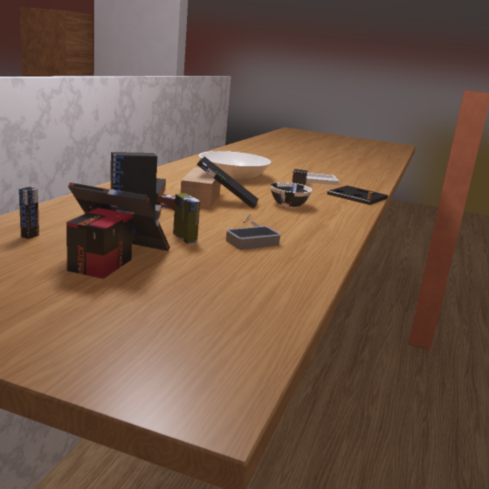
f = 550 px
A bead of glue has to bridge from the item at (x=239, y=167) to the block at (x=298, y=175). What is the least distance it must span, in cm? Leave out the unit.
5.5

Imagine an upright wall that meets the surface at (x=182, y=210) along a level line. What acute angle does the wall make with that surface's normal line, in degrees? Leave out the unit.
90

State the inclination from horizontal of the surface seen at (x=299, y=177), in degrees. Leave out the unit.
90

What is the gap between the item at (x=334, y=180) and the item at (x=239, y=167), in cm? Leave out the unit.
7.9

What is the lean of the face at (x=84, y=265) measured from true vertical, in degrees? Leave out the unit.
0

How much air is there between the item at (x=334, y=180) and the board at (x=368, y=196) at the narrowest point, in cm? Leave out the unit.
3.3

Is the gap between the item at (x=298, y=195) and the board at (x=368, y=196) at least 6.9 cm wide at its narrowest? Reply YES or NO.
YES

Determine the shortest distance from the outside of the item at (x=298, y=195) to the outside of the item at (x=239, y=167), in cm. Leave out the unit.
12.3

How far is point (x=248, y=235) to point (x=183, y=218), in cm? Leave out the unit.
11.1

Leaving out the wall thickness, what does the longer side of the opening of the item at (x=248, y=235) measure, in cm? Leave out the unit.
6.9

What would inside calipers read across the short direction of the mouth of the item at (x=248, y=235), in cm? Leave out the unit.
4.0

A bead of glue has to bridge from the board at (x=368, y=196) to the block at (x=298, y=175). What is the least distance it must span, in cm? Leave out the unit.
7.1

